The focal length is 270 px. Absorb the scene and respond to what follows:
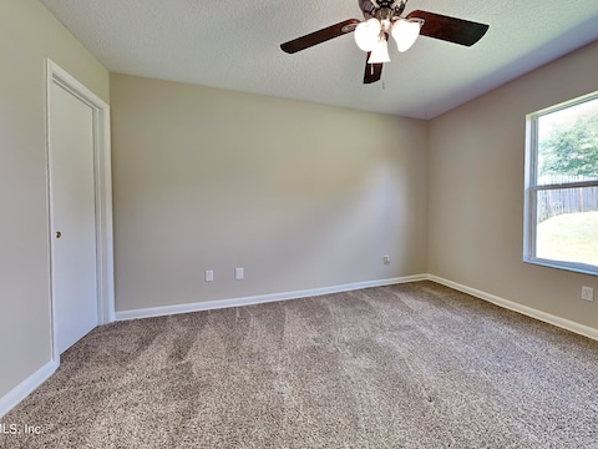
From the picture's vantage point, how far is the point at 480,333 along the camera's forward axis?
2263mm

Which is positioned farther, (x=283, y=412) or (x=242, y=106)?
(x=242, y=106)

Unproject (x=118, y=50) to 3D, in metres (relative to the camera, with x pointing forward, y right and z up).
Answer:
(2.44, -1.48, 1.46)

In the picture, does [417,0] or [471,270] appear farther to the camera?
[471,270]

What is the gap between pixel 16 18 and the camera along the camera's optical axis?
1771 millimetres

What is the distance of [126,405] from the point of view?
1.64 metres

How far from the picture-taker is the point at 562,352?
189cm

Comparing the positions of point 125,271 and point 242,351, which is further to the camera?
point 125,271

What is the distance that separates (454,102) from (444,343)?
2.93 metres

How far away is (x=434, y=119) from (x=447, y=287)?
247cm

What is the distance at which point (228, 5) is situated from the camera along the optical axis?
185 centimetres

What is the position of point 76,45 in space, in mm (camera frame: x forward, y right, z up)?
(2336, -1730, 1414)

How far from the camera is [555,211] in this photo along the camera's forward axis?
2.44 meters

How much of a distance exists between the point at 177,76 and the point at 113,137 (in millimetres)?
870

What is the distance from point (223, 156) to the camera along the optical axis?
3.14 meters

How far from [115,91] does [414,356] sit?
11.9ft

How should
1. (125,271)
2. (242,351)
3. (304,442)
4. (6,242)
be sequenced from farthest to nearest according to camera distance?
(125,271) → (242,351) → (6,242) → (304,442)

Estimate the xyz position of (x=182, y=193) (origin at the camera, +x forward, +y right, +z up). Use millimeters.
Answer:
(3052, -1215, 325)

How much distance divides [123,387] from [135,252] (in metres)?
1.46

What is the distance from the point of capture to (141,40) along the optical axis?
2.28 metres

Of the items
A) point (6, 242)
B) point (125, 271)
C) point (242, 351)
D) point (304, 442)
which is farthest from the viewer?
point (125, 271)

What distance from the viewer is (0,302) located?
1649mm

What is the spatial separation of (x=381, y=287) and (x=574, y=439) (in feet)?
8.34
